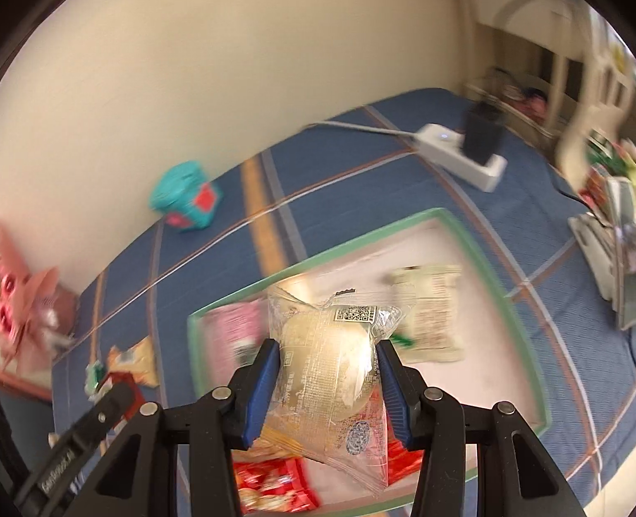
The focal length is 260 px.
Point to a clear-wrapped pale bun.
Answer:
(332, 359)

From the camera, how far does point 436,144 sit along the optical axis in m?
0.270

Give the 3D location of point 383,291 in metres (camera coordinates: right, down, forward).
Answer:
(0.061, 0.030, 0.231)

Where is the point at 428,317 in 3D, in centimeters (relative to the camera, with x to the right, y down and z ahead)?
(9.0, 4.7, 19.0)

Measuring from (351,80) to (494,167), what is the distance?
0.277 m

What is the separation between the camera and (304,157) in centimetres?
36.1

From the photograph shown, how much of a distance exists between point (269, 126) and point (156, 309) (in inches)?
13.33

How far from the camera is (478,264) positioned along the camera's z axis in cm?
19.7

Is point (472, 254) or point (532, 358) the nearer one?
point (532, 358)

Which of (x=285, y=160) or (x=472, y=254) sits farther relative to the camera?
(x=285, y=160)

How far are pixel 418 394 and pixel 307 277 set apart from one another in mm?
190

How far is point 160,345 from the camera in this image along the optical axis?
0.917 ft

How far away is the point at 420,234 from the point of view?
0.805 ft

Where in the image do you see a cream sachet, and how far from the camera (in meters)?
(431, 314), 0.190 meters

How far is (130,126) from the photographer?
281 mm

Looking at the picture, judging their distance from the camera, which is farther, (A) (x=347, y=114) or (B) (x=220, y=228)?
(A) (x=347, y=114)

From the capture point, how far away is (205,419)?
5.8cm

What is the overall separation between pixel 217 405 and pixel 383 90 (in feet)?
1.651

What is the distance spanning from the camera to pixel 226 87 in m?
0.308
